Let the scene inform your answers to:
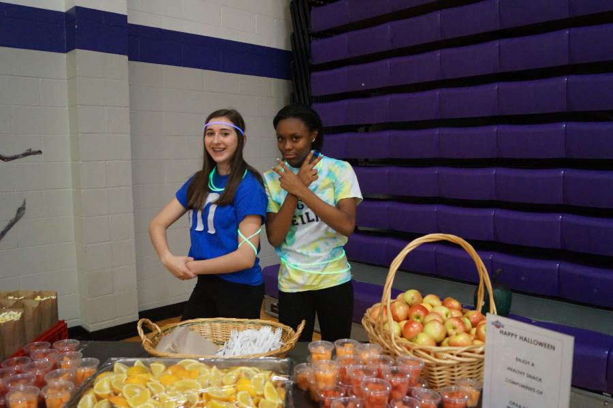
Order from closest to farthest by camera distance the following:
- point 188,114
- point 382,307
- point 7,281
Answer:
1. point 382,307
2. point 7,281
3. point 188,114

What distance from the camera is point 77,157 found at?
3.54m

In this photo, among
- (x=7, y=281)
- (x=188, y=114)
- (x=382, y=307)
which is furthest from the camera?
(x=188, y=114)

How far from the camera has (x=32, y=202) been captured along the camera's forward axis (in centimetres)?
349

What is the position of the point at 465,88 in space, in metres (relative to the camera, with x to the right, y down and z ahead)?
(1.16, -0.84, 3.49)

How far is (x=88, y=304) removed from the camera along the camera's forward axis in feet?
11.9

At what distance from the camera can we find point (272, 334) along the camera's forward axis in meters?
1.45

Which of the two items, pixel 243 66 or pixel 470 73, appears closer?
pixel 470 73

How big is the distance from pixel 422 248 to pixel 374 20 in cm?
212

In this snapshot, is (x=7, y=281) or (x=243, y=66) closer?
(x=7, y=281)

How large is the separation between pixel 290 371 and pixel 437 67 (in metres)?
3.01

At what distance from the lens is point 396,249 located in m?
3.87

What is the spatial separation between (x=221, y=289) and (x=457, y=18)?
280 centimetres

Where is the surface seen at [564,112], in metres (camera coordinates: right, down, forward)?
(1.71, -0.61, 3.16)

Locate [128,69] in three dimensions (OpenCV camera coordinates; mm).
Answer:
(-1439, -1090, 3852)

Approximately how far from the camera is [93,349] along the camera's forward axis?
1.53 metres

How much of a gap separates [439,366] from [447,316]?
0.80ft

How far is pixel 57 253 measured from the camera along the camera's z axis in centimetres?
362

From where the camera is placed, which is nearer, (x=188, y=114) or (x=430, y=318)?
(x=430, y=318)

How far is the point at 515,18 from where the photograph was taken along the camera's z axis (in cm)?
324

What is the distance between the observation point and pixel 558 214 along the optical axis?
306cm

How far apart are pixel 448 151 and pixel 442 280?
3.20 ft

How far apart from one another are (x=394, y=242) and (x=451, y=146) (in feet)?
2.94
